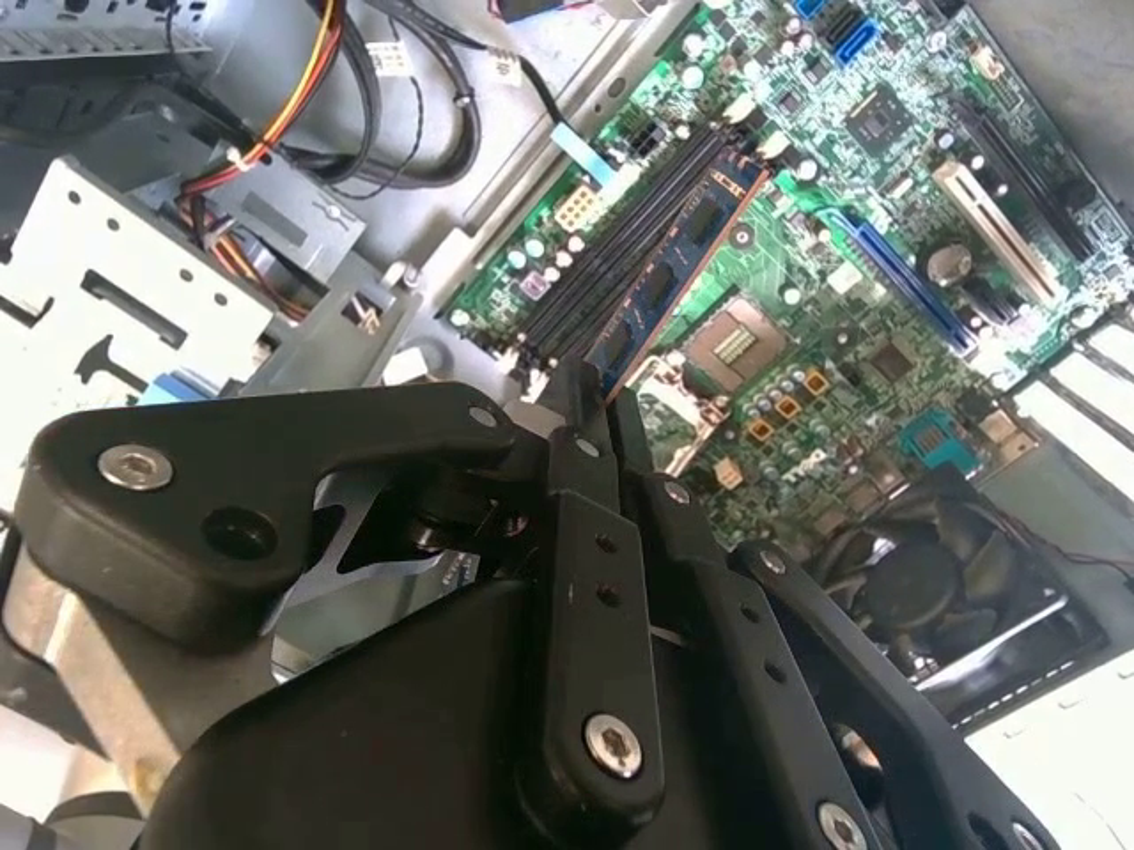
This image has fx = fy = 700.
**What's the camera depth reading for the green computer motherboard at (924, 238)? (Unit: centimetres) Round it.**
Approx. 32 centimetres

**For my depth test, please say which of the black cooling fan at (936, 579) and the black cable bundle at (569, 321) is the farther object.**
The black cable bundle

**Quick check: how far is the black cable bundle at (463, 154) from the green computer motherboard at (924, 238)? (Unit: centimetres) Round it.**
Approx. 21 centimetres

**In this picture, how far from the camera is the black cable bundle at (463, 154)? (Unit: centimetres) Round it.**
Approx. 31 centimetres

